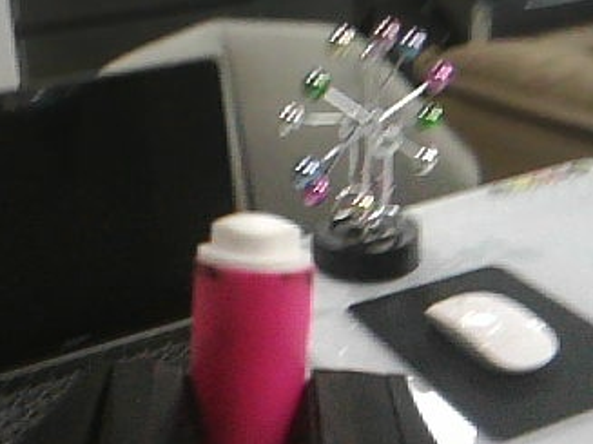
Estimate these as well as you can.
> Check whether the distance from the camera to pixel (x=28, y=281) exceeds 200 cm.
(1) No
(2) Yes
1
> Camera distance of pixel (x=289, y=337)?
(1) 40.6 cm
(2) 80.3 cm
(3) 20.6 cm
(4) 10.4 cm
4
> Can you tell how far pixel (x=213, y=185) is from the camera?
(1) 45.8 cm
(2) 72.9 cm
2
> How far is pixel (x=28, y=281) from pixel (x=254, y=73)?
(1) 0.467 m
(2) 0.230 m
1
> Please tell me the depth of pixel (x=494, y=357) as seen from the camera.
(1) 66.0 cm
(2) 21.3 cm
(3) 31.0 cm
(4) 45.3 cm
1
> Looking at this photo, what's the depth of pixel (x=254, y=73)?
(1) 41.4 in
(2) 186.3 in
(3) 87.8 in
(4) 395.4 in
1
